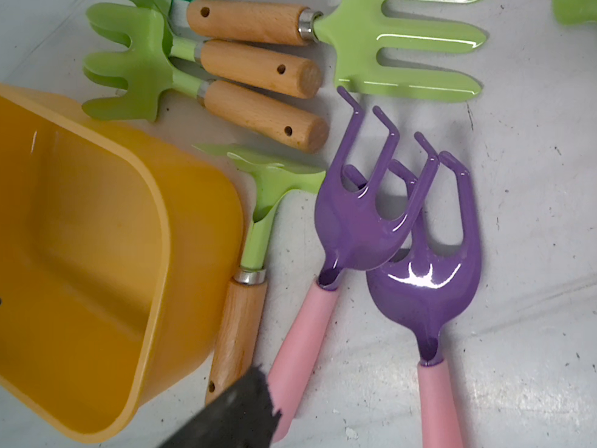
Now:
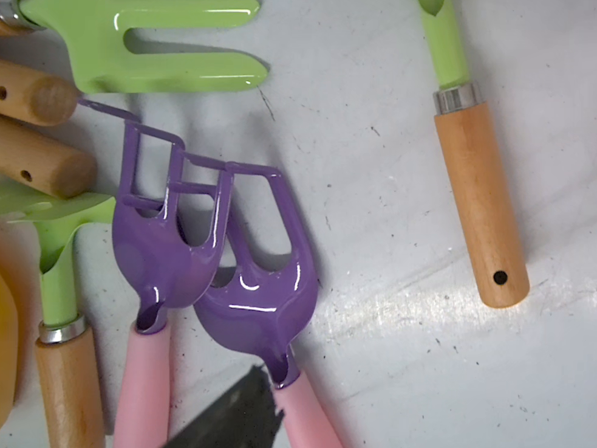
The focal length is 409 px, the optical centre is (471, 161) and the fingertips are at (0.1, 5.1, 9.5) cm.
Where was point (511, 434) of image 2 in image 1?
out of view
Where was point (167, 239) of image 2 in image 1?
[363, 212]
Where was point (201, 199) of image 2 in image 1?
[395, 185]
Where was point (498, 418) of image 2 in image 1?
out of view
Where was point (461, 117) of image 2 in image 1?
out of view
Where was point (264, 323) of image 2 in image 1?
[425, 303]
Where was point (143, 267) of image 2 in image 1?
[338, 231]
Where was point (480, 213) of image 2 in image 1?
out of view
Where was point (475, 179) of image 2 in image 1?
out of view
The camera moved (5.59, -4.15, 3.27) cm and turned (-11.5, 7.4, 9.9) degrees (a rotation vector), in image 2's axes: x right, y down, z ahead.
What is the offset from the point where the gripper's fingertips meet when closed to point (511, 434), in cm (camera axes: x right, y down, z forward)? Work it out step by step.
In image 1: out of view, so can't triangulate
Depth by eye: about 21.0 cm
Right of the camera: about 2.1 cm
Down from the camera: about 13.1 cm
From the fingertips = (right, down, depth) - fingertips = (2.1, 13.1, 21.0) - (0.1, 5.1, 9.5) = (2.0, 8.0, 11.5) cm
Is that point where the fingertips would close? no
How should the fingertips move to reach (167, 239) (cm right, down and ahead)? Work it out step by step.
In image 1: (363, 212)
Lens distortion: small
Corrected for the turn = (363, 212) rotated by (11.5, -7.4, -9.9) degrees = (309, 153)
Parallax in x = 309 - 167 = 142 px
Pixels from centre = 309 - 471 = -162 px
Depth = (focal length * move right - pixels from centre * move ahead) / parallax = (409 * 5.59 - (-162) * 3.27) / 142 = (2286.31 - (-529.74)) / 142 = 2816.05 / 142 = 19.8 cm
Right of the camera: about -14.7 cm
Down from the camera: about 3.6 cm
From the fingertips = (right, down, depth) - fingertips = (-14.7, 3.6, 19.8) - (0.1, 5.1, 9.5) = (-14.8, -1.5, 10.3) cm
Is that point where the fingertips would close? no
